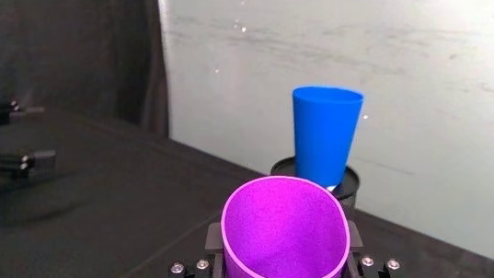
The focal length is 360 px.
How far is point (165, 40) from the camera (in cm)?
103.9
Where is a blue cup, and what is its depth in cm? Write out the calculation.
Position in the image: (326, 111)
Edge pixels: (294, 136), (352, 136)
Span in pixels = 352 - 294 = 58 px
Actual span ≈ 5.0 cm
Depth = focal length · actual span / span in pixels = 360 · 5.0 / 58 = 31.0 cm
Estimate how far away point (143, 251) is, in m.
0.375
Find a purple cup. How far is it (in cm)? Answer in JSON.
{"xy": [285, 231], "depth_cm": 17.1}
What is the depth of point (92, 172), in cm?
53.3
